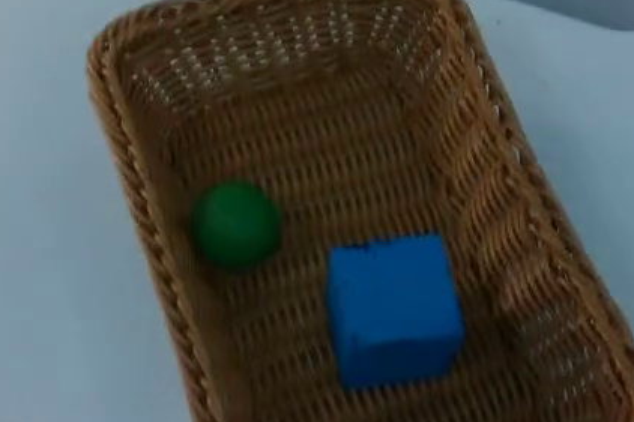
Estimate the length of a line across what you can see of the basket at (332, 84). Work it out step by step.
Physical span ≈ 18.4 cm
Edges: (167, 318), (556, 202)
Span in pixels = √((556 - 167)² + (318 - 202)²) = 406 px
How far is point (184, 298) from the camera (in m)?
0.392
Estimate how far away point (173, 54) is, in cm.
46.0
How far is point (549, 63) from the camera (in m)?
0.526
